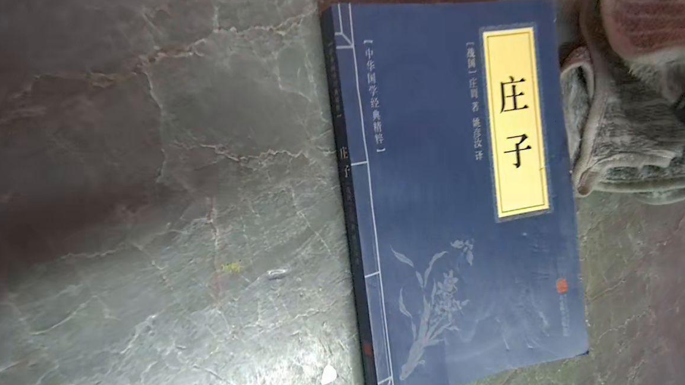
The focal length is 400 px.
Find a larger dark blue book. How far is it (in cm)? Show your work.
Pixel: (450, 137)
Edges: (436, 3), (476, 380)
Apparent size = sqrt((476 - 436)^2 + (380 - 3)^2) = 379 px
True size: about 18.7 cm
Depth = focal length * true size / apparent size = 400 * 18.7 / 379 = 19.7 cm
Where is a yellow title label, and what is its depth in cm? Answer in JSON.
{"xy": [510, 46], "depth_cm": 22.0}
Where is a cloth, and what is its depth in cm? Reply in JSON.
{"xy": [648, 51], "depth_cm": 24.0}
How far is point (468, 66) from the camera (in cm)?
21.3
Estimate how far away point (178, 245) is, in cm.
15.9
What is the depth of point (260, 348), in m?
0.176
